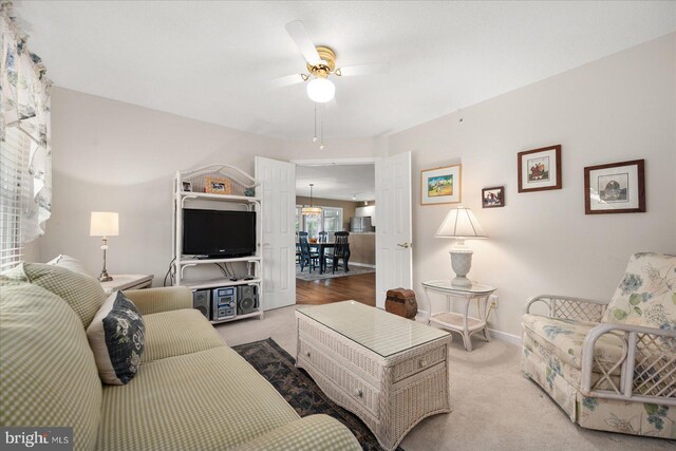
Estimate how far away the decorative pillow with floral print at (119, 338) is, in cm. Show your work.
Endpoints: (106, 297), (131, 380)
Actual size ≈ 34.8 cm
Apparent size = sqrt((131 - 106)^2 + (380 - 297)^2) = 87 px
Focal length ≈ 280 px
Depth = focal length * actual size / apparent size = 280 * 34.8 / 87 = 112.0 cm
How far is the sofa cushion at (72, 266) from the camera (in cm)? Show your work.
Endpoints: (47, 262), (91, 276)
Actual size ≈ 28.8 cm
Apparent size = sqrt((91 - 47)^2 + (276 - 262)^2) = 46 px
Depth = focal length * actual size / apparent size = 280 * 28.8 / 46 = 175.3 cm
